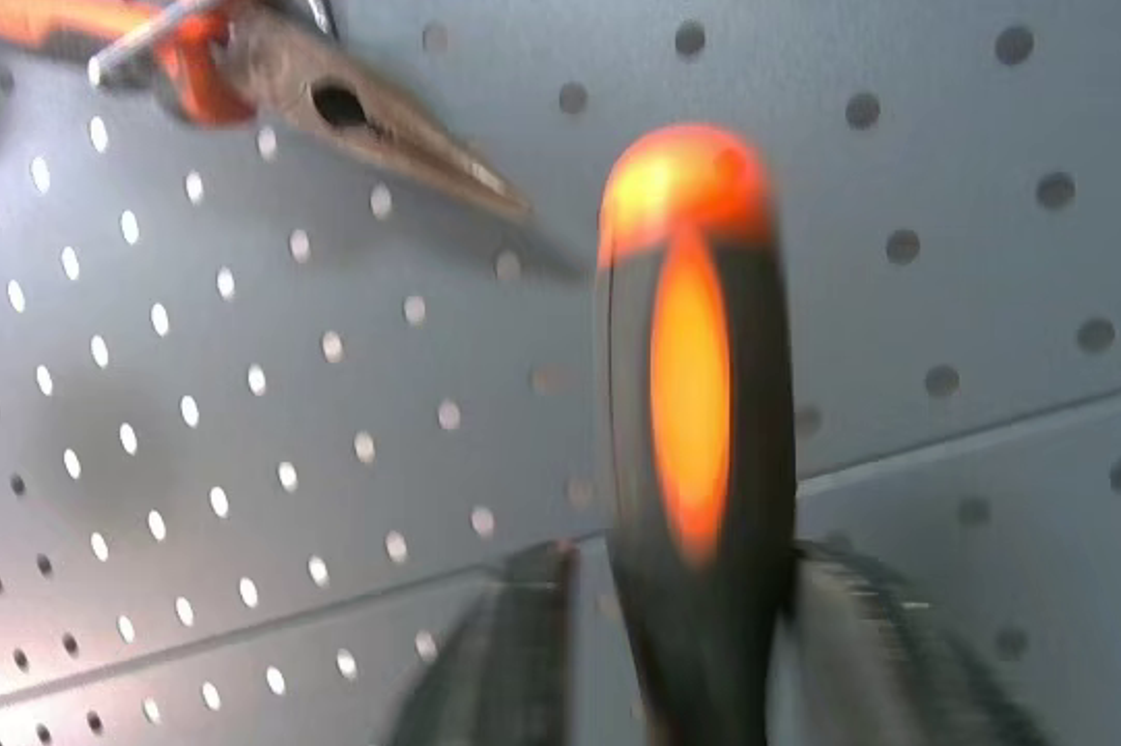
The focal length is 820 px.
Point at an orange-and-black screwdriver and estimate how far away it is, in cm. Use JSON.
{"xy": [693, 473], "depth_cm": 9.5}
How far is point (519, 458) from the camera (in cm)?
17.9
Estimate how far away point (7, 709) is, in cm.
25.9
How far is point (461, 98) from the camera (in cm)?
16.7
